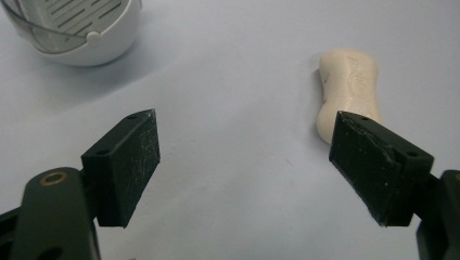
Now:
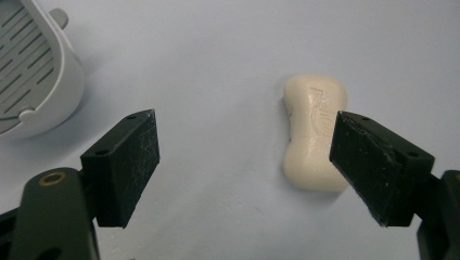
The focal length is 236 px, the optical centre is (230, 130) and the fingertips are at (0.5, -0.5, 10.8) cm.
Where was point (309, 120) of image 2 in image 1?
[345, 83]
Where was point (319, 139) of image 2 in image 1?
[354, 99]
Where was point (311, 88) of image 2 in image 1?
[348, 57]
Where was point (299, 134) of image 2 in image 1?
[335, 95]
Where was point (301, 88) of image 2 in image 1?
[336, 58]
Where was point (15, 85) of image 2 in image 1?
[79, 17]
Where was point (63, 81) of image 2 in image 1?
[126, 15]
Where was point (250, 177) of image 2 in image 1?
[282, 133]
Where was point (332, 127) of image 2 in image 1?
[366, 91]
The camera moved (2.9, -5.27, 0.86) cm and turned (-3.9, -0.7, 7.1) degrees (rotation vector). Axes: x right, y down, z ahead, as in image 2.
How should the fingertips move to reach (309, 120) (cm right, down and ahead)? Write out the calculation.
Same point in image 1: (345, 83)
Lens distortion: small
Without the rotation = (345, 83) rotated by (3.9, 0.7, -7.1) degrees = (343, 51)
Parallax in y = 51 - 120 = -69 px
Pixels from centre = 51 - 130 = -79 px
Depth = (focal length * move down - pixels from centre * move ahead) / parallax = (236 * (-5.27) - (-79) * 0.86) / (-69) = (-1243.72 - (-67.94)) / (-69) = -1175.78 / (-69) = 17.0 cm
Right of the camera = (x - centre x) * depth / focal length = (309 - 230) * 17.0 / 236 = 5.7 cm
Down from the camera = (y - centre y) * depth / focal length = (120 - 130) * 17.0 / 236 = -0.7 cm
Offset = (right, down, depth) - fingertips = (5.7, -0.7, 17.0) - (0.5, -0.5, 10.8) = (5.2, -0.2, 6.2) cm
If I closed now, would that point be between the fingertips? no
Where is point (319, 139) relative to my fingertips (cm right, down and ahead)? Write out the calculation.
Same point in image 1: (354, 99)
Lens distortion: small
Without the rotation = (354, 99) rotated by (3.9, 0.7, -7.1) degrees = (354, 67)
Parallax in y = 67 - 139 = -72 px
Pixels from centre = 67 - 130 = -63 px
Depth = (focal length * move down - pixels from centre * move ahead) / parallax = (236 * (-5.27) - (-63) * 0.86) / (-72) = (-1243.72 - (-54.18)) / (-72) = -1189.54 / (-72) = 16.5 cm
Right of the camera = (x - centre x) * depth / focal length = (319 - 230) * 16.5 / 236 = 6.2 cm
Down from the camera = (y - centre y) * depth / focal length = (139 - 130) * 16.5 / 236 = 0.6 cm
Offset = (right, down, depth) - fingertips = (6.2, 0.6, 16.5) - (0.5, -0.5, 10.8) = (5.7, 1.1, 5.7) cm
If I closed now, would that point be between the fingertips? no
